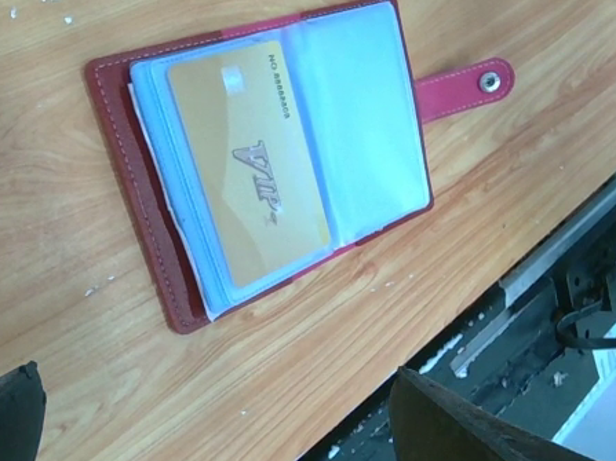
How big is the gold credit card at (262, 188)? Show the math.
Physical size: about 8.5 cm
Opposite edges: (222, 54), (286, 266)
Size in the image = sqrt((286 - 222)^2 + (266 - 54)^2) = 221 px
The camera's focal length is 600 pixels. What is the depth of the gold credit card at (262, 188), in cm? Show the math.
Depth = focal length * physical size / size in the image = 600 * 8.5 / 221 = 23.1 cm
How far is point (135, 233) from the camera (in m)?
0.22
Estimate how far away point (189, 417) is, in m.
0.24
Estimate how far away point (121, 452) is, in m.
0.23
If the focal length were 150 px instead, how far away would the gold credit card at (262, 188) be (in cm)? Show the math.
Depth = focal length * physical size / size in the image = 150 * 8.5 / 221 = 5.8 cm
